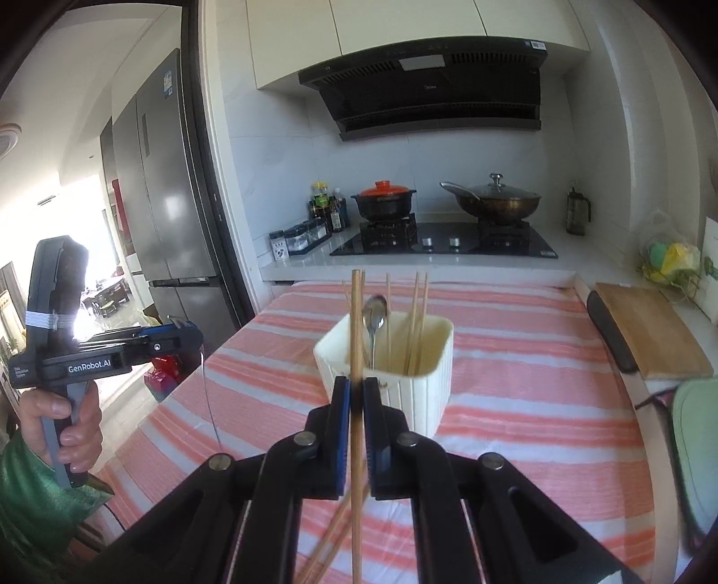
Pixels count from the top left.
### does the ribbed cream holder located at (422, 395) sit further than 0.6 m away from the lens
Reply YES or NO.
NO

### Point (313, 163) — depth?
Approx. 1.237 m

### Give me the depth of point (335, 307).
Approx. 0.711 m

